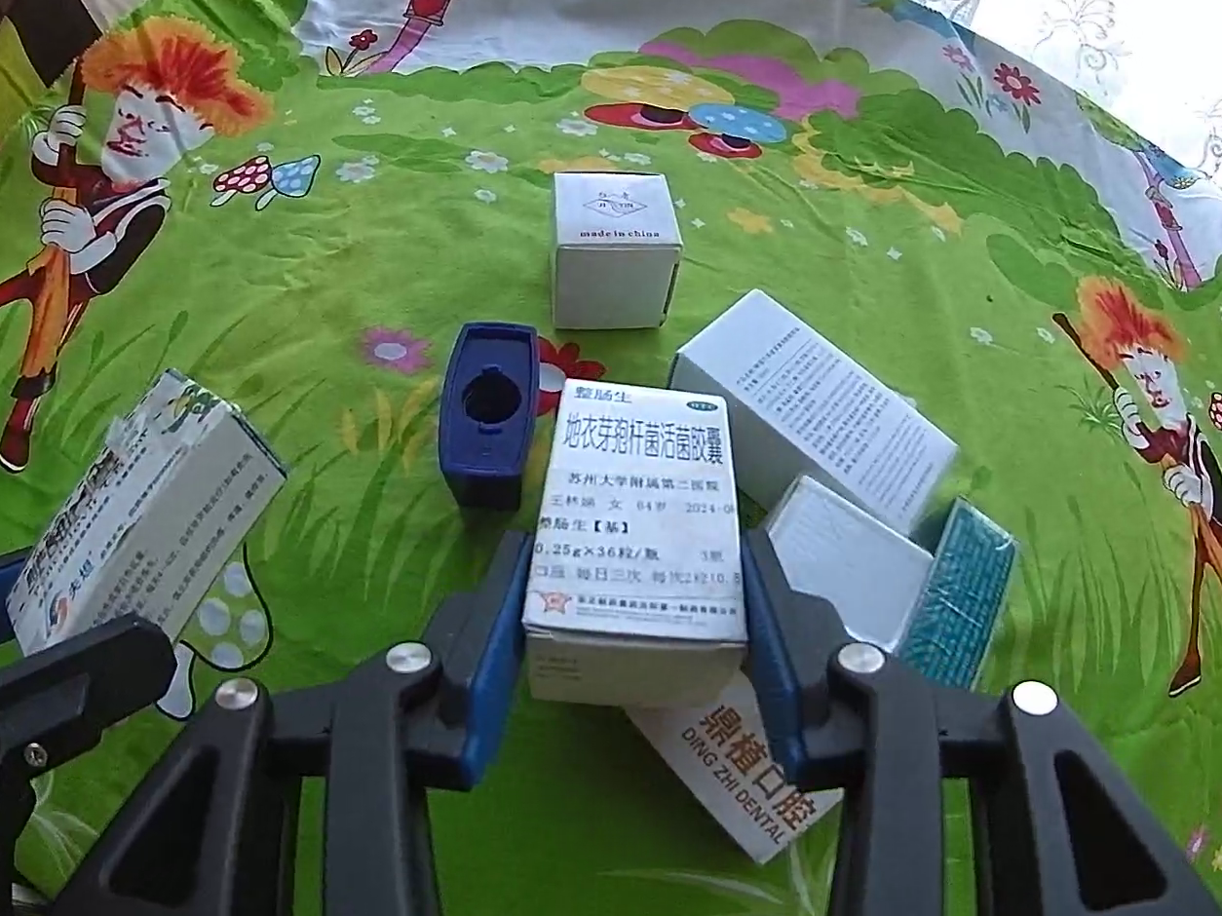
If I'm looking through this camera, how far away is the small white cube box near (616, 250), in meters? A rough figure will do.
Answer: 0.18
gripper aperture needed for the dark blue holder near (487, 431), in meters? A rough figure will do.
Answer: 0.03
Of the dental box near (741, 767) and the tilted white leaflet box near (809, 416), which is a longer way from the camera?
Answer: tilted white leaflet box
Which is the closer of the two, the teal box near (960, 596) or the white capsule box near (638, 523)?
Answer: white capsule box
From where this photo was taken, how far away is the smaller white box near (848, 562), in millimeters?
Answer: 136
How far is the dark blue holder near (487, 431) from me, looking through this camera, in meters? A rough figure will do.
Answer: 0.16
